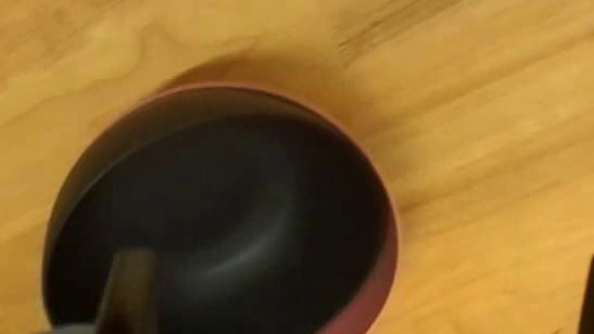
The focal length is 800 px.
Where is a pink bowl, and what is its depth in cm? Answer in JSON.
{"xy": [353, 329], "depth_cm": 43.8}
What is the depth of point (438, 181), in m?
0.442
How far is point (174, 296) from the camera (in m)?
0.468
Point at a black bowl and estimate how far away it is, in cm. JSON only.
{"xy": [229, 235], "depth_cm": 46.4}
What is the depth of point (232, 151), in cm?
44.4
